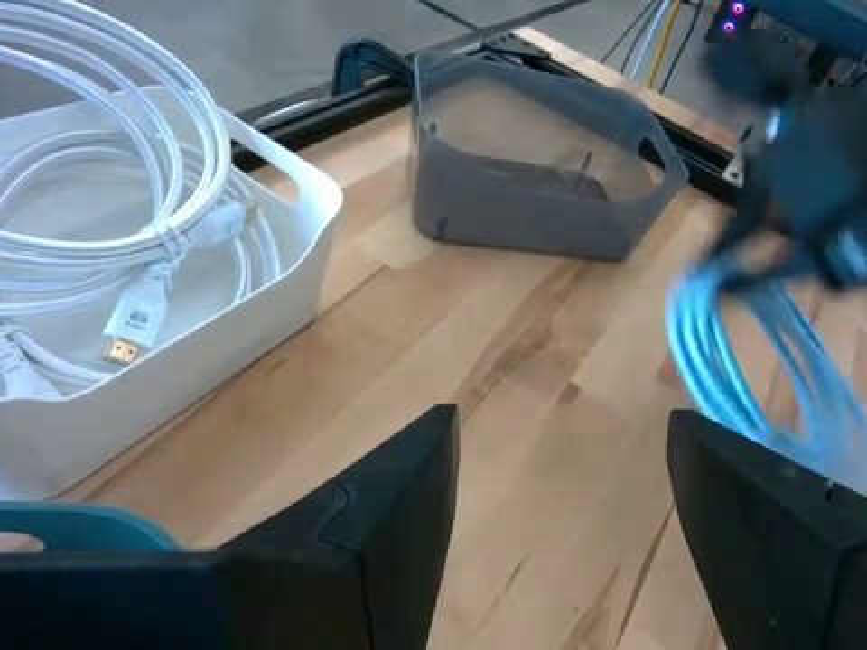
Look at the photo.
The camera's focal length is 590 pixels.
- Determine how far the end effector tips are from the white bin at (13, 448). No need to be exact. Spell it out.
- Two hundred fifteen millimetres.
